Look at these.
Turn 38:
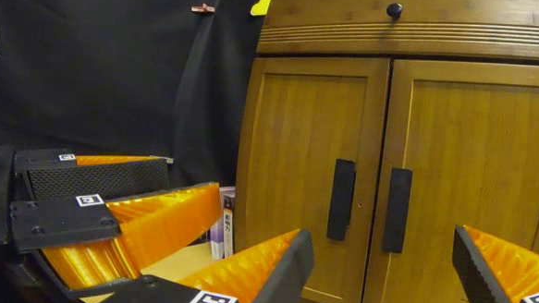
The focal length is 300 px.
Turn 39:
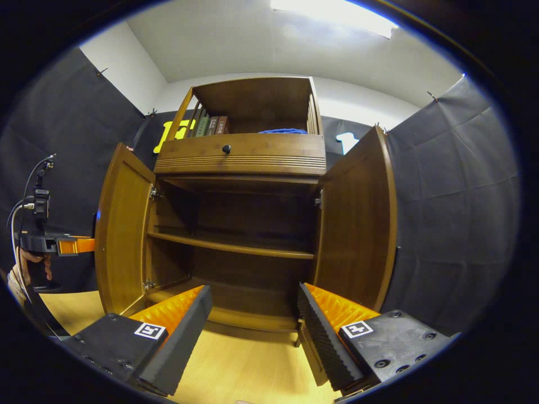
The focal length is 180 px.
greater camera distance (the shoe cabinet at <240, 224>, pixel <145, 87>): pixel <145, 87>
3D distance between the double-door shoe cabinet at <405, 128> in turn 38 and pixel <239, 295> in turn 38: 0.41 m
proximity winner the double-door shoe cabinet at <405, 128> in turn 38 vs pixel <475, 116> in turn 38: pixel <475, 116> in turn 38
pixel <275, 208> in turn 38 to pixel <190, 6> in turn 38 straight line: 1.09 m
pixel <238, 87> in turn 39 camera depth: 0.73 m
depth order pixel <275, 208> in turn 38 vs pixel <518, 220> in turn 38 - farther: pixel <275, 208> in turn 38
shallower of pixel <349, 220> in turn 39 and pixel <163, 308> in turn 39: pixel <163, 308> in turn 39
